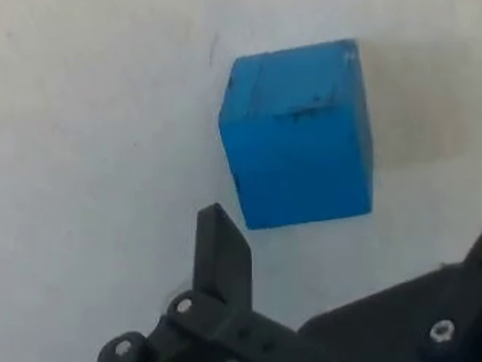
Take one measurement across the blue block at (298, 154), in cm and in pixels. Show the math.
Physical size ≈ 6.8 cm
Opposite edges: (283, 50), (308, 222)
Size in pixels = sqrt((308 - 283)^2 + (222 - 50)^2) = 174 px
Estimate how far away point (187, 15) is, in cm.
34.1
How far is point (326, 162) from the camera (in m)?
0.316
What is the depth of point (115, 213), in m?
0.406
